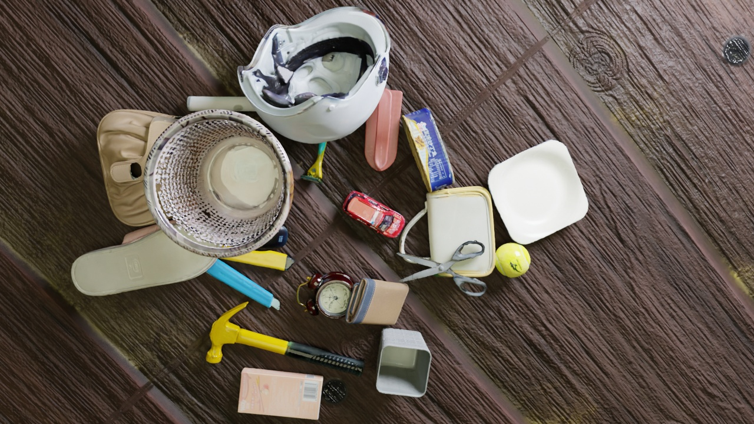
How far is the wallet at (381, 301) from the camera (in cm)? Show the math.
Edge pixels: (349, 301), (404, 301)
Actual size across the view ~ 10.2 cm
Size in the image = 404 - 349 = 55 px
Focal length ~ 540 px
Depth = focal length * actual size / size in the image = 540 * 10.2 / 55 = 100.1 cm
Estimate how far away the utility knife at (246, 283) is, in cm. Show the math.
Edge pixels: (212, 265), (279, 308)
Actual size across the view ~ 15.2 cm
Size in the image = sqrt((279 - 212)**2 + (308 - 265)**2) = 80 px
Depth = focal length * actual size / size in the image = 540 * 15.2 / 80 = 102.6 cm
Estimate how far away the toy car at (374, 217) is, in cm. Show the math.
Edge pixels: (345, 198), (401, 231)
Actual size across the view ~ 12.1 cm
Size in the image = sqrt((401 - 345)**2 + (231 - 198)**2) = 65 px
Depth = focal length * actual size / size in the image = 540 * 12.1 / 65 = 100.5 cm
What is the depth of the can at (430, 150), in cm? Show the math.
Edge pixels: (414, 111), (443, 188)
Actual size across the view ~ 14.7 cm
Size in the image = sqrt((443 - 414)**2 + (188 - 111)**2) = 82 px
Depth = focal length * actual size / size in the image = 540 * 14.7 / 82 = 96.8 cm
